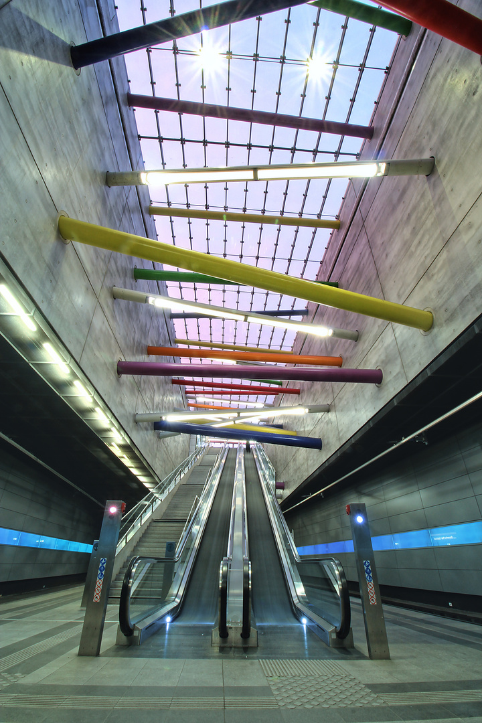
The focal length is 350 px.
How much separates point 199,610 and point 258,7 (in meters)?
11.4

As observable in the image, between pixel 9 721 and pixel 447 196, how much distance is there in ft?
31.4

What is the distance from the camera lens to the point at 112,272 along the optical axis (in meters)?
10.3

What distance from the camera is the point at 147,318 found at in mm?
14734

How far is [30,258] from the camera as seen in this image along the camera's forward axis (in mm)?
5922

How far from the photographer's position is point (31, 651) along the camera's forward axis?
4.79 metres

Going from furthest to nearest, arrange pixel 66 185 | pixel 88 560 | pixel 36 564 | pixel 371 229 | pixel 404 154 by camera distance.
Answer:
pixel 88 560 > pixel 36 564 > pixel 371 229 > pixel 404 154 > pixel 66 185

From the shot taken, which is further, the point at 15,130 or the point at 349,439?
the point at 349,439

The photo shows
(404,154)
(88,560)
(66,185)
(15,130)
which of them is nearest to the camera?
(15,130)

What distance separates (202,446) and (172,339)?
14.1 m

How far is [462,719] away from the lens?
296cm

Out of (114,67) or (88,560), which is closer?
(114,67)

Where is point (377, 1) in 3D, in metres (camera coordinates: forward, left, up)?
(4.86, -1.90, 5.00)

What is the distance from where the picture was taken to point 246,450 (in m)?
28.4

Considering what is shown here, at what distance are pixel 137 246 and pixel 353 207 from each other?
28.0ft

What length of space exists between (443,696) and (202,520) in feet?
30.7

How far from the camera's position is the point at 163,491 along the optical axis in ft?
52.2

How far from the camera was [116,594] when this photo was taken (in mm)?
9297

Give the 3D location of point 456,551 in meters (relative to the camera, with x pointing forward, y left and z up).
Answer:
(9.11, -5.63, -4.95)

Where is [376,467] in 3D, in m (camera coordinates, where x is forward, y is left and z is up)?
(13.01, -5.04, -3.95)

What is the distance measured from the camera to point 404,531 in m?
11.4

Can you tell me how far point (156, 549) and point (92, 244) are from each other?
974cm

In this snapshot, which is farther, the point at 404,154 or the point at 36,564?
the point at 36,564
